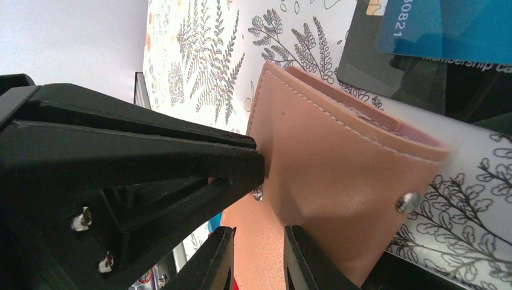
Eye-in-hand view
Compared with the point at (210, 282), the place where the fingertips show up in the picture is higher.
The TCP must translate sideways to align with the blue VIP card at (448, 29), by 4.5 cm right.
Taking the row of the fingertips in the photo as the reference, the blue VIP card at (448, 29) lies above it.
